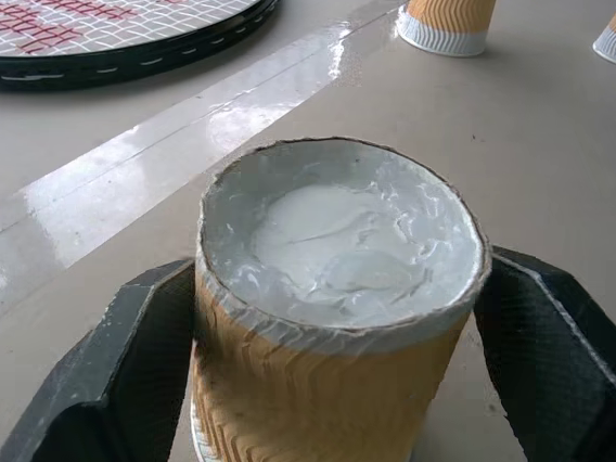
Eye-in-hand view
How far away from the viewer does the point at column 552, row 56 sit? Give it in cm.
Approximately 35.8 centimeters
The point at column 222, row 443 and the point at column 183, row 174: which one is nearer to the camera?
The point at column 222, row 443
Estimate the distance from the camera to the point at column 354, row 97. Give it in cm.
Approximately 28.4 centimeters
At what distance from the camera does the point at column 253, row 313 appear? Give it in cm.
Approximately 6.7 centimeters
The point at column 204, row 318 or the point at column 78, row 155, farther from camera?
The point at column 78, row 155
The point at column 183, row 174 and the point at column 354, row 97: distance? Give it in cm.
Approximately 13.0 centimeters
